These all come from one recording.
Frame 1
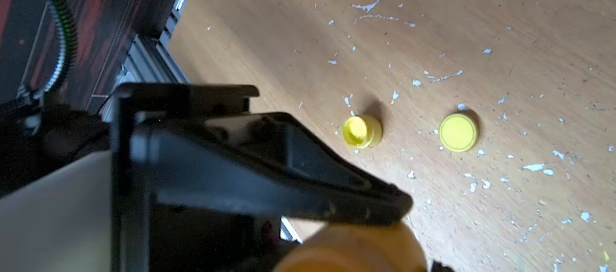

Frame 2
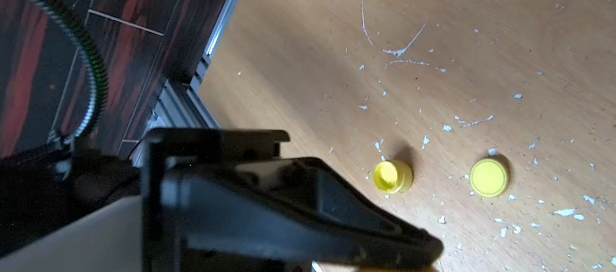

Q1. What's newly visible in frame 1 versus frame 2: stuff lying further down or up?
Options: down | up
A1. down

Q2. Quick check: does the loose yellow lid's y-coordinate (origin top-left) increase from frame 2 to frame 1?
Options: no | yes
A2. no

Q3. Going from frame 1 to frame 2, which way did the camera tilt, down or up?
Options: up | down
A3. up

